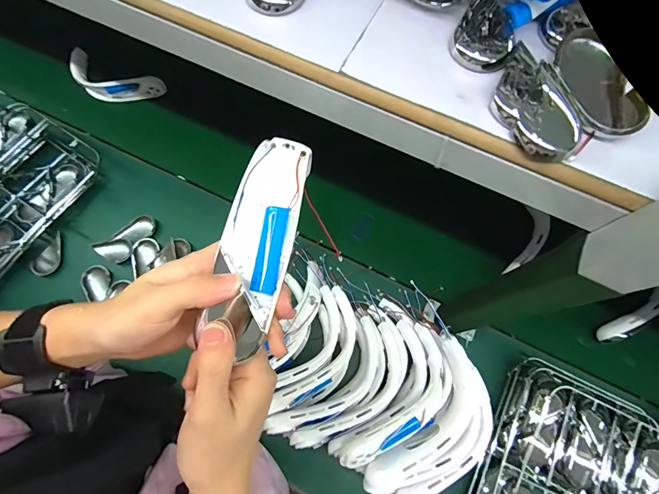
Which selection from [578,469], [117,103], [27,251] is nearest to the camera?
[578,469]

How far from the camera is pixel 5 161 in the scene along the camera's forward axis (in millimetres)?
706

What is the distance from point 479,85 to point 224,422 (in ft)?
1.022

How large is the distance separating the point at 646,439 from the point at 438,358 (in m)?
0.360

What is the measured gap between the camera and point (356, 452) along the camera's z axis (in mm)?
490

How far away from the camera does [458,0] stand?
1.001 feet

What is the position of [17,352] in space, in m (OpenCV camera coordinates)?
(-0.225, 0.076, 0.259)

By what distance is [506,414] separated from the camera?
0.606 metres

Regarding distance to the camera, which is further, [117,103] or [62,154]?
[117,103]

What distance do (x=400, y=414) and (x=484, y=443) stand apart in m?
0.158

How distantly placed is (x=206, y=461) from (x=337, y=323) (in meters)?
0.380

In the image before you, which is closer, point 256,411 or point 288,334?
point 256,411

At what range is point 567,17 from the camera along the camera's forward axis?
310mm

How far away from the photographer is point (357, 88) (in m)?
0.289

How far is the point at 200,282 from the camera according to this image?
0.788 feet

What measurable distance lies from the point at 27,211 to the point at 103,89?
0.313 m

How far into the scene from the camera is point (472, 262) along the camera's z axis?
0.700m

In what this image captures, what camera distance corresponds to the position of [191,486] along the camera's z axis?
0.236m

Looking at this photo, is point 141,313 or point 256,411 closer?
point 141,313

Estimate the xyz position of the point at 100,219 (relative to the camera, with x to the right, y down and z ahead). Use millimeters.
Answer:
(-480, -58, 756)

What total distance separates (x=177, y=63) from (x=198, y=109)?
104mm

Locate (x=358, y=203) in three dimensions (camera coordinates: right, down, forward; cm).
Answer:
(5.9, -8.9, 74.3)

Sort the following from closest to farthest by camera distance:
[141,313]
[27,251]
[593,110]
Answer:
[141,313] → [593,110] → [27,251]
